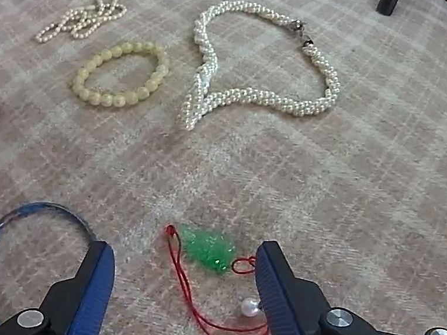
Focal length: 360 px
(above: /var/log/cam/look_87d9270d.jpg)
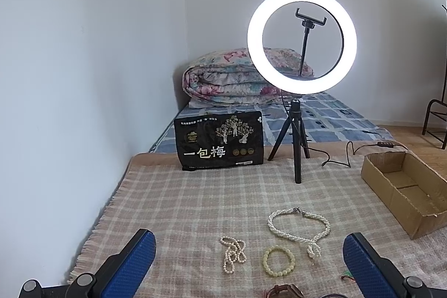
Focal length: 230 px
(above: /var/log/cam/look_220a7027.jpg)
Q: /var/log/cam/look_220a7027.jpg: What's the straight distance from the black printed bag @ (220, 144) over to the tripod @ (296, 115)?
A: I get 0.214 m.
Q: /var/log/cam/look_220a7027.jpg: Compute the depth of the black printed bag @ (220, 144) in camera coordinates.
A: The depth is 0.597 m.
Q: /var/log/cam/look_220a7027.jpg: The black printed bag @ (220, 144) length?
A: Looks like 0.234 m.
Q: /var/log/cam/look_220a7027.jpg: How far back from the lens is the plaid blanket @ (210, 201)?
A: Looks like 0.495 m.
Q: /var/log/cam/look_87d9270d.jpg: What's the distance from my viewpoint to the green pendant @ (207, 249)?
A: Its depth is about 0.156 m.
